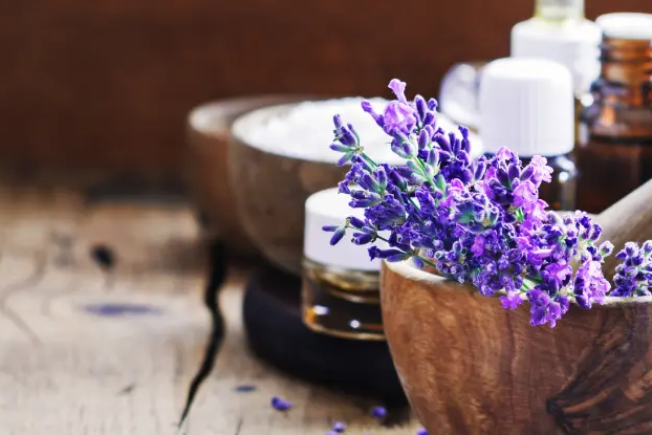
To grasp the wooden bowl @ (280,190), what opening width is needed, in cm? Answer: I'd say 8.5 cm.
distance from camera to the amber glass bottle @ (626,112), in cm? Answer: About 66.5 cm from the camera.
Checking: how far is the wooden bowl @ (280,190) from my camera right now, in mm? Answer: Roughly 696 mm.
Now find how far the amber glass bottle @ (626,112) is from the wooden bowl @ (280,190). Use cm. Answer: About 12.0 cm.
